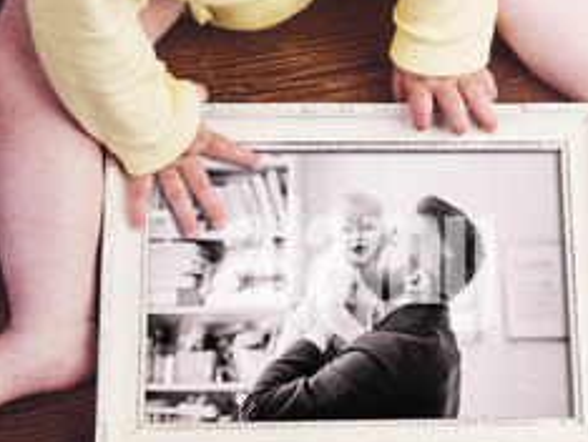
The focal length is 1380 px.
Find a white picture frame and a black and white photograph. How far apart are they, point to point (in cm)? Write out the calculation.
White picture frame: at (373, 435), depth ≈ 81.1 cm
Black and white photograph: at (365, 292), depth ≈ 83.2 cm
Difference in the image plane ≈ 8.4 cm
Depth difference = 83.2 - 81.1 = 2.1 cm
Total distance = √(difference in the image plane² + depth difference²) = √(8.4² + 2.1²) = 8.7 cm
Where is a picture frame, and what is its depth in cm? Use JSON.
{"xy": [262, 285], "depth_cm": 83.1}
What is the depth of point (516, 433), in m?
0.812
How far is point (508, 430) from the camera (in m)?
0.813
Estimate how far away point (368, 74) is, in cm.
87.4
